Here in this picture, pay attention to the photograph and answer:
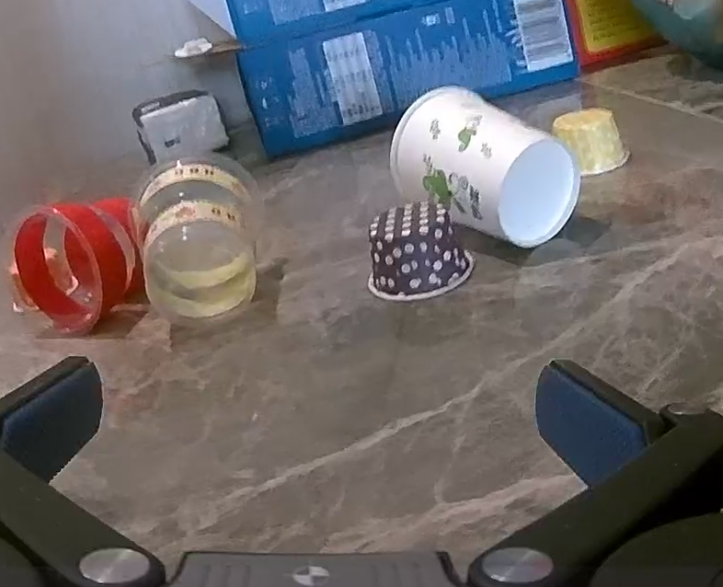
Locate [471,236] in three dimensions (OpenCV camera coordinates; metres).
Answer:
(0.054, -0.027, 0.335)

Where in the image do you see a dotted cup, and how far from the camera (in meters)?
[418, 251], 0.294 meters

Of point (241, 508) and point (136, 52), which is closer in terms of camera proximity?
point (241, 508)

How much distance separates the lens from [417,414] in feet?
0.742

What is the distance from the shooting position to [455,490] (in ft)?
0.623

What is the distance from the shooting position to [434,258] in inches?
11.62

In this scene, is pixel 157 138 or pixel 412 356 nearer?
pixel 412 356

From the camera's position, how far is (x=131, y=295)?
0.373 m

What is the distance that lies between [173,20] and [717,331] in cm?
73.0

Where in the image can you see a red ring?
(72, 256)

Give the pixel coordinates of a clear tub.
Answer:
(198, 237)

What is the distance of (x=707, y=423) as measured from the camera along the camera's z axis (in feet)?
0.288

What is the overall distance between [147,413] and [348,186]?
0.815 ft

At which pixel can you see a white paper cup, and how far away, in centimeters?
(481, 164), 29.7 centimeters

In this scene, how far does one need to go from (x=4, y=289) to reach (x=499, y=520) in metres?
0.414

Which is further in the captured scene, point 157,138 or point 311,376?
point 157,138

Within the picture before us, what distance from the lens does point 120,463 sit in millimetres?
237

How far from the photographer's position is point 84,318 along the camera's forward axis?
1.136 feet

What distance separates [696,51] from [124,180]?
22.53 inches

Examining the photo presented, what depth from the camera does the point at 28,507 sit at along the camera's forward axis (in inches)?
2.60

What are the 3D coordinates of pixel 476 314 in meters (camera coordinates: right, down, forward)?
(0.046, 0.009, 0.273)

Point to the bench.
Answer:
[651,325]
